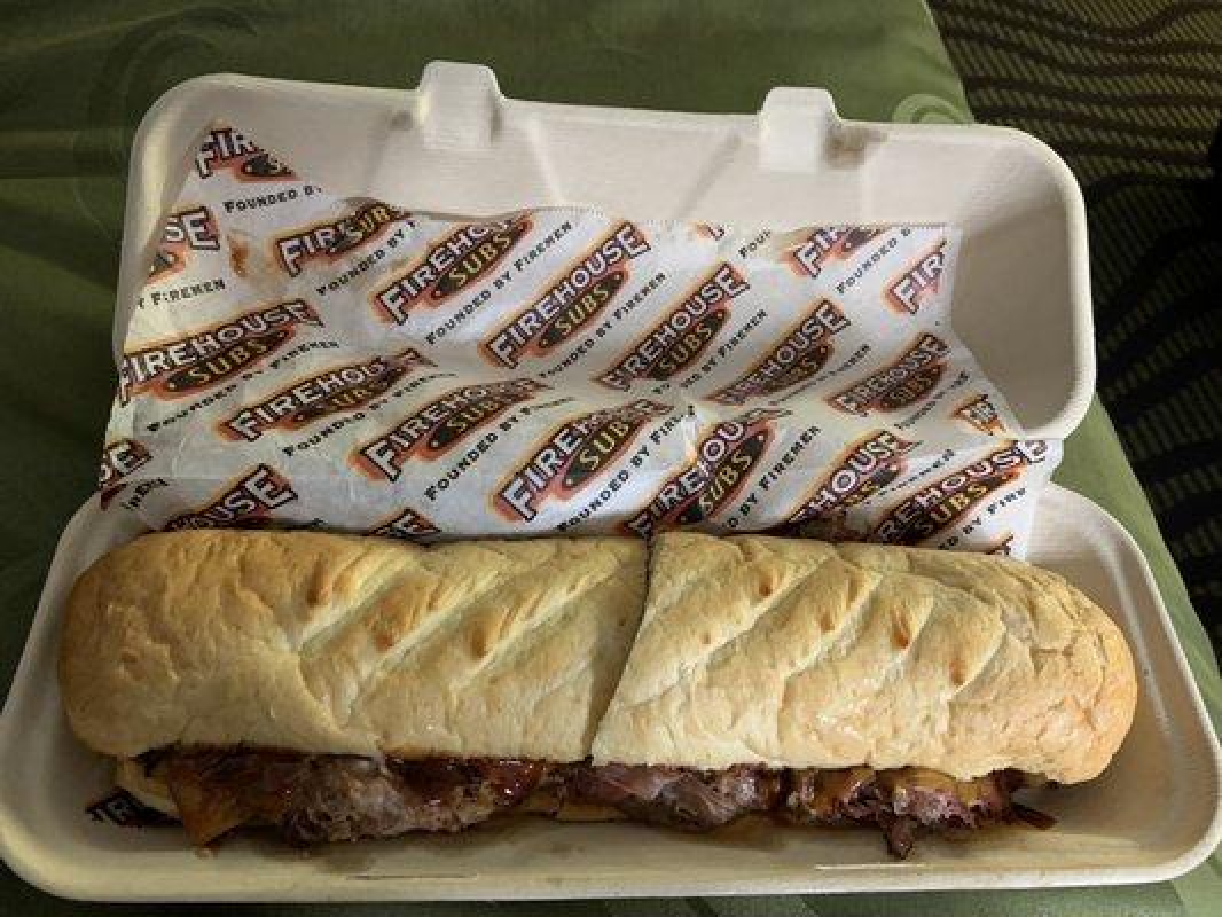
closer: the sub sandwich at pixel 583,686 or the printed sandwich wrapper at pixel 549,374: the sub sandwich
true width of the sub sandwich at pixel 583,686: 73 mm
the sub sandwich at pixel 583,686 size along longest axis: 283 mm
